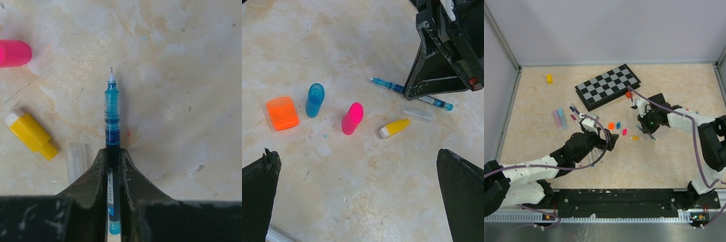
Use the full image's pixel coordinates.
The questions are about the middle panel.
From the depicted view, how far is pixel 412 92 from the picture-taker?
32.6 cm

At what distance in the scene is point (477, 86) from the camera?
0.269 m

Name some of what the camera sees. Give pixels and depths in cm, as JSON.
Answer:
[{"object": "counter", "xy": [372, 207], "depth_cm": 27.0}]

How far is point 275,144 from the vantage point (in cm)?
26.6

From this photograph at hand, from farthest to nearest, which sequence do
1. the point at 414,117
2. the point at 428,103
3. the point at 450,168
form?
the point at 428,103 → the point at 414,117 → the point at 450,168

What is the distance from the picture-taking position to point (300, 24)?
344mm

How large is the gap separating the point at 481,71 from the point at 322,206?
20.1 centimetres

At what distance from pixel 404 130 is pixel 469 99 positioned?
0.128m

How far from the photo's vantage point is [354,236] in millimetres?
252

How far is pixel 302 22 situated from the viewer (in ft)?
1.136

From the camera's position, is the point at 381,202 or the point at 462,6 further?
the point at 381,202

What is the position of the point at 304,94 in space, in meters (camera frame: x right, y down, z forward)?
(-0.067, -0.030, 0.301)

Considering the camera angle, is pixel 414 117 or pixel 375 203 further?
pixel 414 117

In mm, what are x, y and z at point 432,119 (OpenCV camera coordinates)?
(90, -2, 343)

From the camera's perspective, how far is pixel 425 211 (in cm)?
28.7

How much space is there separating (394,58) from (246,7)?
204mm

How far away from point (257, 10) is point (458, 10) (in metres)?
0.244

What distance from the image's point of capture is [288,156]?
0.265 meters
